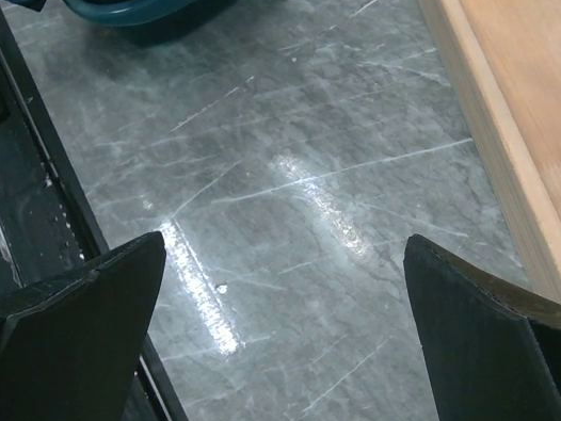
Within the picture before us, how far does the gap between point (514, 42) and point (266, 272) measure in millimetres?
322

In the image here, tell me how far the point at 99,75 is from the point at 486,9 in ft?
1.401

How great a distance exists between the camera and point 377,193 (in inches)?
14.39

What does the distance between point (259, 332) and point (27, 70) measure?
1.407 ft

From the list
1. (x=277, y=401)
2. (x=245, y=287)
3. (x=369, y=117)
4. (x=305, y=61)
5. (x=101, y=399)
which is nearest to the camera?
(x=101, y=399)

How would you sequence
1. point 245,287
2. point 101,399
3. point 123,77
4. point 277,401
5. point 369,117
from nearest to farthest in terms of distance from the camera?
point 101,399
point 277,401
point 245,287
point 369,117
point 123,77

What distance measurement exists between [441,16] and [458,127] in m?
0.104

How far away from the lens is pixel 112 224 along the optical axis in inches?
16.04

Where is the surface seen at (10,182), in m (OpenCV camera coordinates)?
(-0.284, -0.029, 0.447)

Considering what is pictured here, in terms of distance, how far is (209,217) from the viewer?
1.276ft

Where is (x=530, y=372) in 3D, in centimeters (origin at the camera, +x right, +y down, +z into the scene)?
(4.1, 2.7, 6.8)

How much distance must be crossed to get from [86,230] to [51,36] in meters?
0.281

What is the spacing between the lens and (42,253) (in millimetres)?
409

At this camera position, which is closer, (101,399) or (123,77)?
(101,399)

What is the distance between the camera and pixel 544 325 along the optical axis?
0.226ft

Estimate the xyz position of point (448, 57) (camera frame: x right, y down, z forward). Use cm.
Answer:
(15.6, -14.3, 37.6)

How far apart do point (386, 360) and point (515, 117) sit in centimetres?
23.8

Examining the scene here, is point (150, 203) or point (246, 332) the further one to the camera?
point (150, 203)

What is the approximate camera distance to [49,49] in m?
0.515

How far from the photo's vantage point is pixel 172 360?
35.0cm

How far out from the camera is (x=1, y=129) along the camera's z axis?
477 millimetres

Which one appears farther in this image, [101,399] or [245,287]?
[245,287]

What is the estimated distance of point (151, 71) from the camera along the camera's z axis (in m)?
0.467
